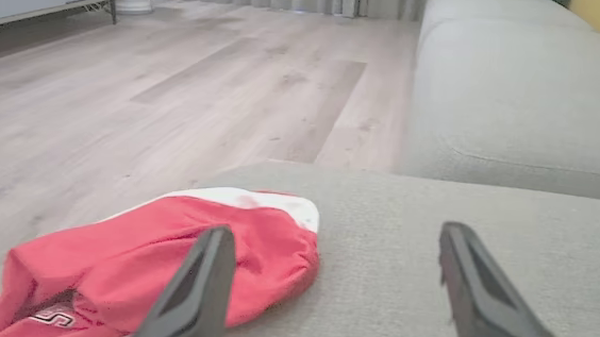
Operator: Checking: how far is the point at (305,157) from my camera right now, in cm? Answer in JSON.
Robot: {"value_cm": 146.2}
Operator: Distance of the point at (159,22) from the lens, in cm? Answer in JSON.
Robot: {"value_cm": 315.3}
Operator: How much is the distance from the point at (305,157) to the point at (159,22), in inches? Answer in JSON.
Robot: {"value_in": 81.1}
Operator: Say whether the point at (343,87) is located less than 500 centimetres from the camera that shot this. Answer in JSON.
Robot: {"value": true}
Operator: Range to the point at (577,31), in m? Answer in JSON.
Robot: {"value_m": 1.466}
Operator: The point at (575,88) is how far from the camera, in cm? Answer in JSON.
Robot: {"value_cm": 84.2}
